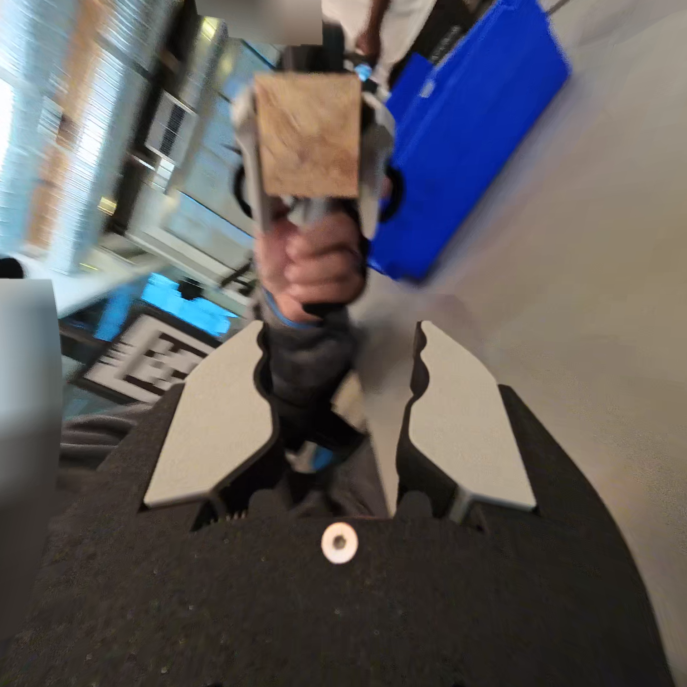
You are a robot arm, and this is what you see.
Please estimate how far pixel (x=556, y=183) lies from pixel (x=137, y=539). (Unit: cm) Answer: 33.6 cm
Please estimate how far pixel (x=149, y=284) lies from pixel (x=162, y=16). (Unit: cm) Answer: 323.9 cm
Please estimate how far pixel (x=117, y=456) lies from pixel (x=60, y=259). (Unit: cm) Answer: 426.1 cm
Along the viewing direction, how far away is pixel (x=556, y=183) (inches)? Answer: 9.6 in
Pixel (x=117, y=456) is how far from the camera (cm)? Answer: 6.7 cm
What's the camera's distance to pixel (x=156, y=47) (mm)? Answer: 2605 mm
